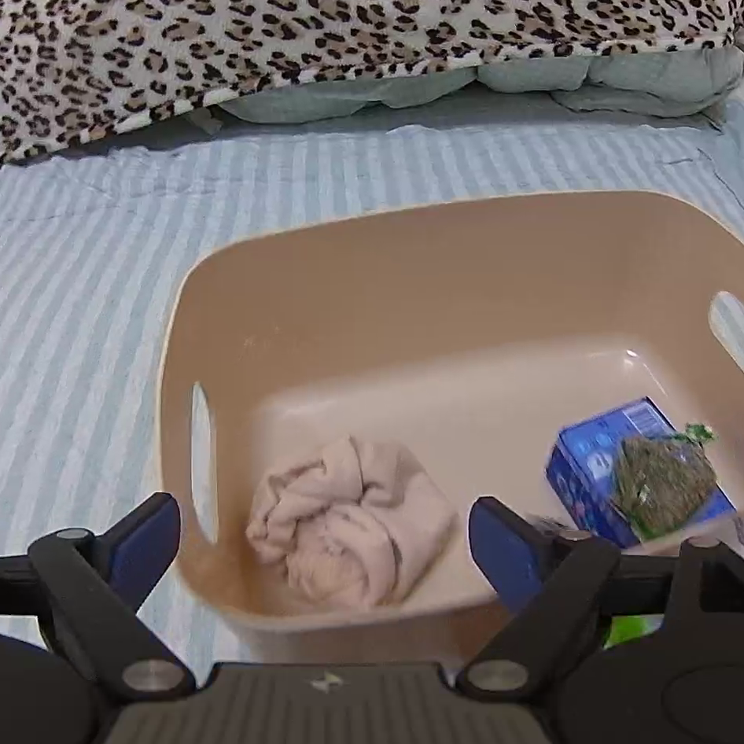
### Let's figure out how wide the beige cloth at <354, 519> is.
Around 79 mm across.

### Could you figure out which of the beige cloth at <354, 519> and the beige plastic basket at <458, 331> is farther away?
Farther: the beige plastic basket

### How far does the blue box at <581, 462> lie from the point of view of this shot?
Maybe 268 mm.

